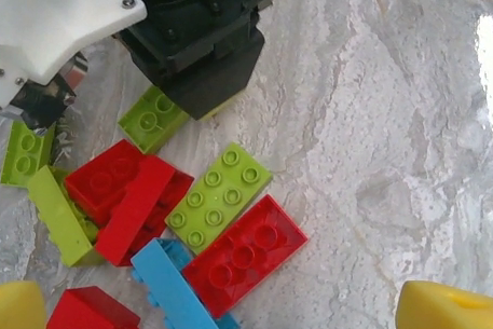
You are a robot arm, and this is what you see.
- Moving the long blue brick at 177,298 only sideways to close the gap with the small red brick at 92,328, does it go left or right?
- Left.
- Numbering the items starting from the image's right edge, which gets number 1, the long blue brick at 177,298 or the small red brick at 92,328?
- The long blue brick.
